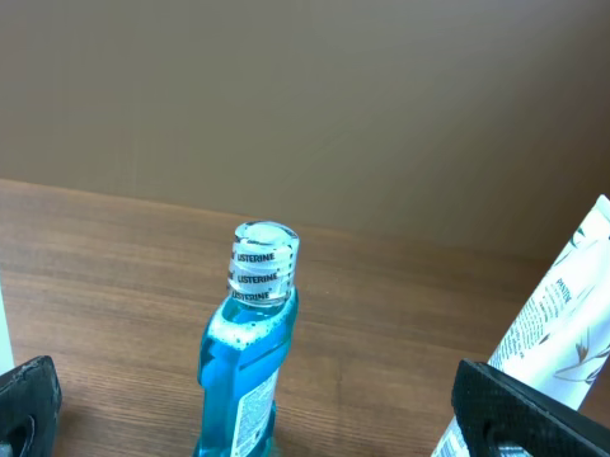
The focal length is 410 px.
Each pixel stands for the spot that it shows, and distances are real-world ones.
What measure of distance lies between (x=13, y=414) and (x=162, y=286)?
0.37 meters

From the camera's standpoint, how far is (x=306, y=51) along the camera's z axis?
0.53m

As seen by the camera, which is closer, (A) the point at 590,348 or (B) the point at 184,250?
(A) the point at 590,348

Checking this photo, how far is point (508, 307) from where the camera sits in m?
0.53

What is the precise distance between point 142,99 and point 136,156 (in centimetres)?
8.4

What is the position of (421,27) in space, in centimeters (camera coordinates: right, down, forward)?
(14.4, -25.2, 52.7)

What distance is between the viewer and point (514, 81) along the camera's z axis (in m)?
0.56

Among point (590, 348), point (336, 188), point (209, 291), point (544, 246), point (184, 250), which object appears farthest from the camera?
point (544, 246)

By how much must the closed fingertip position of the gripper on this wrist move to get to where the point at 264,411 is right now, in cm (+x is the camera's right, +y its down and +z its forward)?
(-1.3, 6.5, 12.8)

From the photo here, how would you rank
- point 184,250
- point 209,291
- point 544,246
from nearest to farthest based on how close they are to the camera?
point 209,291, point 184,250, point 544,246

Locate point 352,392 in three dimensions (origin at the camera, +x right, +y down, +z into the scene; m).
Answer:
(0.039, 0.138, 0.351)

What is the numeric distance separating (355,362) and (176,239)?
0.28m

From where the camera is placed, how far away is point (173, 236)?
20.83 inches

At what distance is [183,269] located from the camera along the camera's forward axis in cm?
46.6

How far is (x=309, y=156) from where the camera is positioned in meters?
0.59

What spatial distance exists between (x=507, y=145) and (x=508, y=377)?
58.6 centimetres

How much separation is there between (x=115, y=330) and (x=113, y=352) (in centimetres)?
2.8

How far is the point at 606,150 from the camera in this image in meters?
0.61

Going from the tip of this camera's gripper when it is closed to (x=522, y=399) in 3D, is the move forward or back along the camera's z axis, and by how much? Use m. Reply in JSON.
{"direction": "back", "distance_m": 0.018}

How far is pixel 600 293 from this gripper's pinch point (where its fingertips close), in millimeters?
165

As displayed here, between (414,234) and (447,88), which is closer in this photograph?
(447,88)

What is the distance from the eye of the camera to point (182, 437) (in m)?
0.28

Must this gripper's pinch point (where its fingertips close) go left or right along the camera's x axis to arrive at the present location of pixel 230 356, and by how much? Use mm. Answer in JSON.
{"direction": "left", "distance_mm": 25}

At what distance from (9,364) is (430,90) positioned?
55.1 centimetres

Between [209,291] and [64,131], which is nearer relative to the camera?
[209,291]

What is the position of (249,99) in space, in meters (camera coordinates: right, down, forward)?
(-0.076, -0.176, 0.556)

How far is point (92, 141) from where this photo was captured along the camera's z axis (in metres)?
0.57
